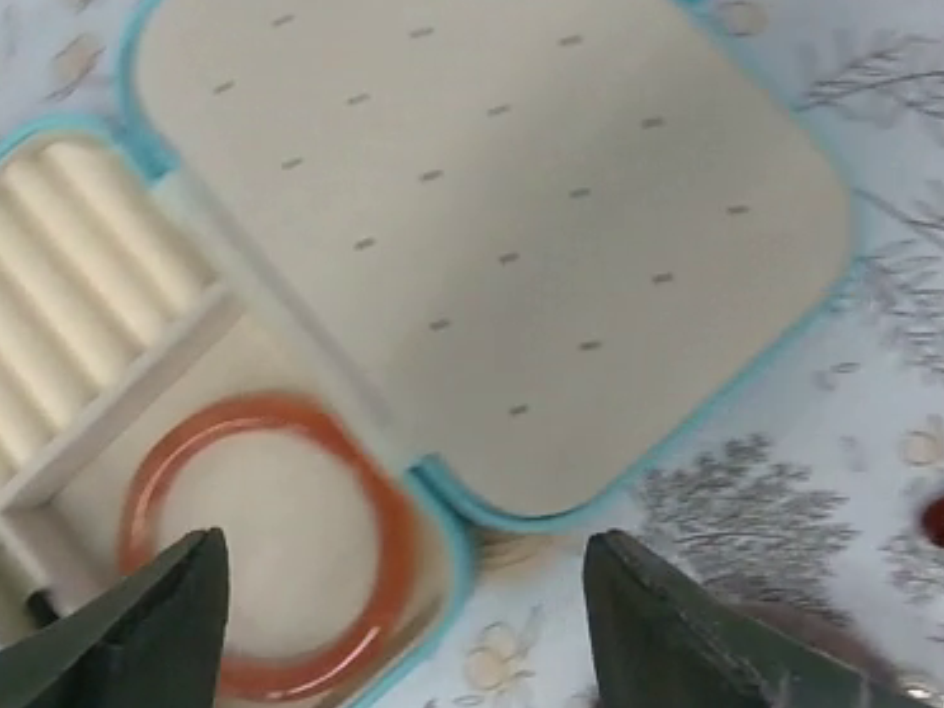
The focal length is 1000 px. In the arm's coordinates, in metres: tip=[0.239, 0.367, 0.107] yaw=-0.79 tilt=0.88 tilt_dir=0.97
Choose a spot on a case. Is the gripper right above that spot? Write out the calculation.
Case: at (435, 173)
Spot straight below the gripper: (485, 506)
Offset right in the image: about -0.010 m
Offset up in the image: about 0.073 m
Image right, in the arm's axes = (cos(yaw), sin(yaw)) = (cos(-0.79), sin(-0.79)) = (0.704, -0.710)
Image up, in the arm's axes = (-sin(yaw), cos(yaw)) = (0.710, 0.704)
Move = offset right * image right + offset up * image up = -0.010 * (0.704, -0.710) + 0.073 * (0.710, 0.704) = (0.045, 0.058) m
New position = tip + move = (0.239, 0.367) + (0.045, 0.058) = (0.284, 0.425) m
Distance to move = sqrt(0.045^2 + 0.058^2) = 0.073 m
Lined up (within 0.02 m)? 0.073 >= 0.02, so no
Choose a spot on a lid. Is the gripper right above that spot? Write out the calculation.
Lid: at (518, 204)
Spot straight below the gripper: (485, 506)
Offset right in the image: about 0.008 m
Offset up in the image: about 0.067 m
Image right, in the arm's axes = (cos(yaw), sin(yaw)) = (cos(-0.79), sin(-0.79)) = (0.704, -0.710)
Image up, in the arm's axes = (-sin(yaw), cos(yaw)) = (0.710, 0.704)
Move = offset right * image right + offset up * image up = 0.008 * (0.704, -0.710) + 0.067 * (0.710, 0.704) = (0.053, 0.041) m
New position = tip + move = (0.239, 0.367) + (0.053, 0.041) = (0.292, 0.408) m
Distance to move = sqrt(0.053^2 + 0.041^2) = 0.067 m
Lined up (within 0.02 m)? 0.067 >= 0.02, so no
